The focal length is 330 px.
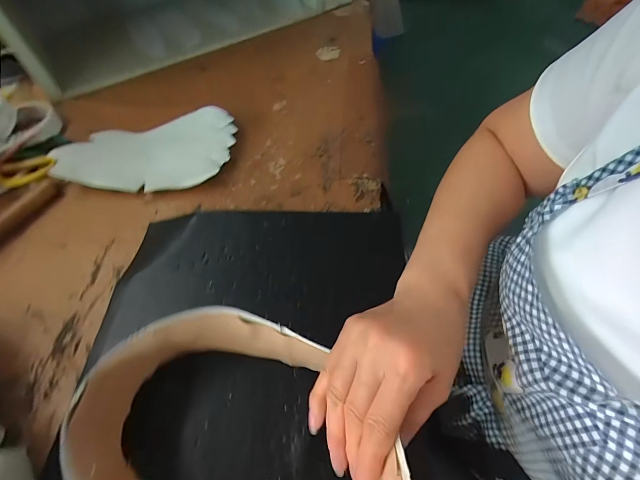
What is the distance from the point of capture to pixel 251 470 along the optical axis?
263 mm

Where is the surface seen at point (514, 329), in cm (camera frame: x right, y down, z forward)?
(13.9, 6.4, 23.5)

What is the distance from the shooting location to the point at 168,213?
0.442 meters

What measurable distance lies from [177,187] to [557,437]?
47.6cm

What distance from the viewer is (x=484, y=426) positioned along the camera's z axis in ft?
1.109

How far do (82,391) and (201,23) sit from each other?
768 millimetres

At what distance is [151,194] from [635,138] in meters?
0.491

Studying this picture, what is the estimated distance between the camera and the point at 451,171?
1.127 feet

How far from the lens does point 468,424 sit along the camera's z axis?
1.137ft

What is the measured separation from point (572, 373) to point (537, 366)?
2.0 cm

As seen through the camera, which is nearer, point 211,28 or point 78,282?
point 78,282

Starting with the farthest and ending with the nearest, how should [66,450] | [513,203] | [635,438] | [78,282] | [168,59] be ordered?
[168,59] → [78,282] → [513,203] → [66,450] → [635,438]

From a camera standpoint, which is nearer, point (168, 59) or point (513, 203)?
point (513, 203)

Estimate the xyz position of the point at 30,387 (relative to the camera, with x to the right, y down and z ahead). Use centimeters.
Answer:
(-28.0, 14.2, 31.8)

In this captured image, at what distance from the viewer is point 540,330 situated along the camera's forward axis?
0.666ft

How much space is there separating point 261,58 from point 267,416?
67.8cm

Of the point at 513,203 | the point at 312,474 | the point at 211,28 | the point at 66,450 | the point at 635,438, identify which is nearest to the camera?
the point at 635,438

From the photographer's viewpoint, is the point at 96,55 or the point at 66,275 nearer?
the point at 66,275

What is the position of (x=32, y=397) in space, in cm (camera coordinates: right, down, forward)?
(-27.3, 15.0, 31.3)

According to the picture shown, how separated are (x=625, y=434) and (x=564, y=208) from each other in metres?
0.129

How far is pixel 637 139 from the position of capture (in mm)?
187

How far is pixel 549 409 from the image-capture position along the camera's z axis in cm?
21.0

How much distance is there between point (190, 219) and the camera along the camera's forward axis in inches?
16.08
